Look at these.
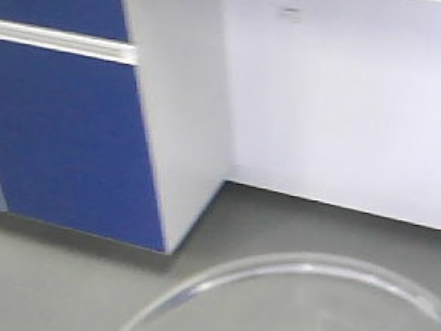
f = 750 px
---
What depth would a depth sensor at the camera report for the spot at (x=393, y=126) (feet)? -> 5.0
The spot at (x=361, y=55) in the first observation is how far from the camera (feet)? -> 4.8
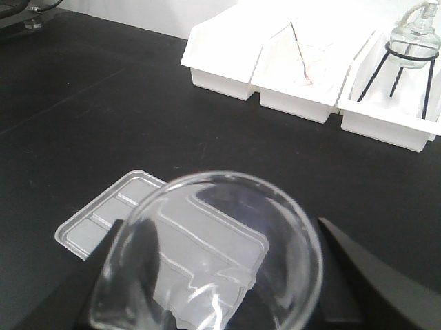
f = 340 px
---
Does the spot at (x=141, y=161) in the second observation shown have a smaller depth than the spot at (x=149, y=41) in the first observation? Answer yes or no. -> Yes.
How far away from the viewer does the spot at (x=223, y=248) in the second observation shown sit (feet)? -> 0.7
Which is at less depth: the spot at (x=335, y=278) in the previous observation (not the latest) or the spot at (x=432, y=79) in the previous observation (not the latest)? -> spot at (x=335, y=278) in the previous observation (not the latest)
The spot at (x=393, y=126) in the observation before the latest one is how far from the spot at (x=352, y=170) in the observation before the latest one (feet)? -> 0.5
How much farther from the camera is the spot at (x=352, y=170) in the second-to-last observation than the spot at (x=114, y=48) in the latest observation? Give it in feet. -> 2.4
